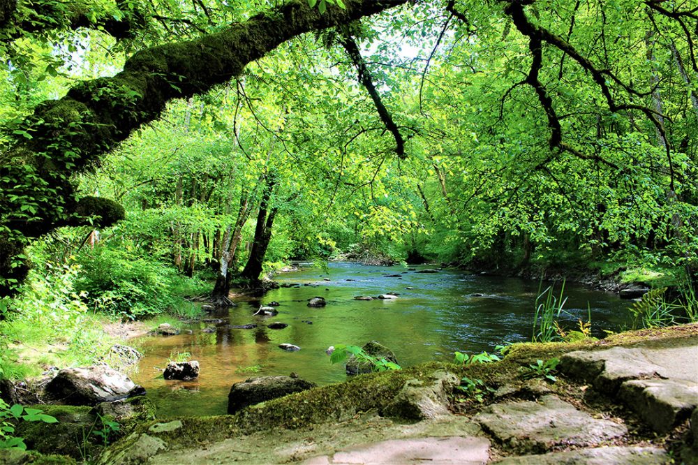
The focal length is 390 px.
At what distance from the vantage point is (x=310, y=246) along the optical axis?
44.5ft

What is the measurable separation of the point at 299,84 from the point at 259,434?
528cm

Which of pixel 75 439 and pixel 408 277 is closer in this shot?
pixel 75 439

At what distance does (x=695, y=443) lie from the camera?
1473mm

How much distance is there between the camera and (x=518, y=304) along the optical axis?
15.2 metres

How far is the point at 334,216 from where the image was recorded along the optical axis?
8312 mm

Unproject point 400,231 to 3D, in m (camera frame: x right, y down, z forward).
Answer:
(1.11, -0.02, 8.45)

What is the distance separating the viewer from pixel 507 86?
816 centimetres

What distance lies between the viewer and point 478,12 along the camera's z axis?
531cm

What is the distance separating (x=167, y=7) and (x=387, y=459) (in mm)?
6046

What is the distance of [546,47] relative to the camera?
6.02 m

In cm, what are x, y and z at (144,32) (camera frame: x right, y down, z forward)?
(-245, -240, 466)

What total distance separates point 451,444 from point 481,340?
886cm

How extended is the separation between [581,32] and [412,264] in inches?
1163

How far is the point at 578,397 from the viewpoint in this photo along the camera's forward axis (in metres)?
2.27

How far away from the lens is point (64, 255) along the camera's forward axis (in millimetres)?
11172

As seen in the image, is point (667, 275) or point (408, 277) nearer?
point (667, 275)

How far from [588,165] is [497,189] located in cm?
139

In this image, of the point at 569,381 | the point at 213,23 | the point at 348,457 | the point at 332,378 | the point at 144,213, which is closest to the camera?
the point at 348,457

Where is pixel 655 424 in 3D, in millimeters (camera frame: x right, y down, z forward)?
(1379, 863, 1753)

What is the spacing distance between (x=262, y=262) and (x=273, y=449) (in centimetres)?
1866

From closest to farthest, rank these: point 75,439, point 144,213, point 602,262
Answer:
1. point 75,439
2. point 144,213
3. point 602,262

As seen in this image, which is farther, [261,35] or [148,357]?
[148,357]
